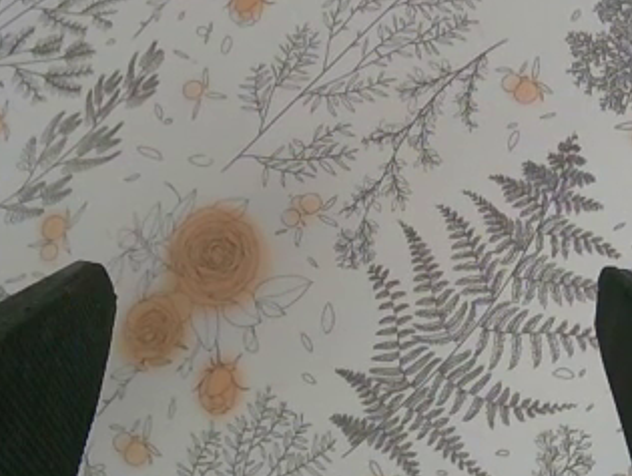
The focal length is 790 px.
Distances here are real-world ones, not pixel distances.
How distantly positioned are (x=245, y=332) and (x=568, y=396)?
13.7 cm

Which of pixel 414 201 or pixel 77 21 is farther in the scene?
pixel 77 21

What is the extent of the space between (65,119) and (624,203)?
0.837 feet

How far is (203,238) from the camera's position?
352 mm

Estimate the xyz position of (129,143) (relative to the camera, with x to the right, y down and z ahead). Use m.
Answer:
(-0.086, -0.044, 0.364)

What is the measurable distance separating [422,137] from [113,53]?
0.152 meters

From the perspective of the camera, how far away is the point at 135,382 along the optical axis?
0.350m

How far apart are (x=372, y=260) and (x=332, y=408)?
0.211 ft

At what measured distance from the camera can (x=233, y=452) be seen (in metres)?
0.339

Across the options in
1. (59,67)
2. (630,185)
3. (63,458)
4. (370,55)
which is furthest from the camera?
(59,67)

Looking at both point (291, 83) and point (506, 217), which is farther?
point (291, 83)

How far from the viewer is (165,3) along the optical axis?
14.54 inches

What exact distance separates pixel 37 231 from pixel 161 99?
3.29 inches

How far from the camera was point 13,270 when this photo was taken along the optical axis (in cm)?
36.6

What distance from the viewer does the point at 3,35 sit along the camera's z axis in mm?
382

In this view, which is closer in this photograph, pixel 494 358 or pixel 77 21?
pixel 494 358

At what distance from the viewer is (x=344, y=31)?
0.353 meters

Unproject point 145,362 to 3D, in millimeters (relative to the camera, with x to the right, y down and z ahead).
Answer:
(-74, 54, 350)

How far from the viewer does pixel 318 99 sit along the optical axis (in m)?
0.351

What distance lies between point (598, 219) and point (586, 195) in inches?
0.44

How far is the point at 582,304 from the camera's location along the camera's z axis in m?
0.321

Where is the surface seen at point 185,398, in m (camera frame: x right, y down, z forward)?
(-0.056, 0.068, 0.345)

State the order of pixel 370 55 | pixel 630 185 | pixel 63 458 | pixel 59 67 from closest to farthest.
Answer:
1. pixel 63 458
2. pixel 630 185
3. pixel 370 55
4. pixel 59 67
